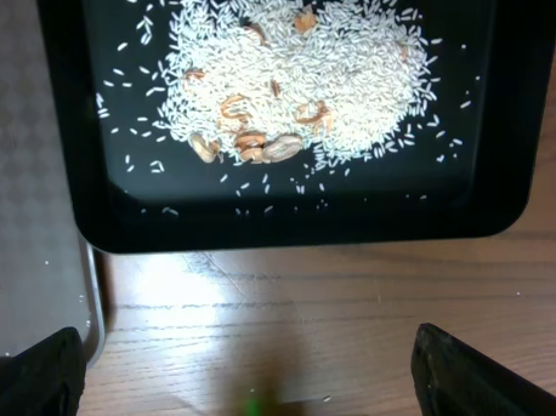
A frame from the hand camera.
The side-to-side move that centers the gripper on the black tray at [512, 182] is 6.6 inches right.
Depth-wise, along the approach, the black tray at [512, 182] lies in front of the fingers by 6.2 inches.
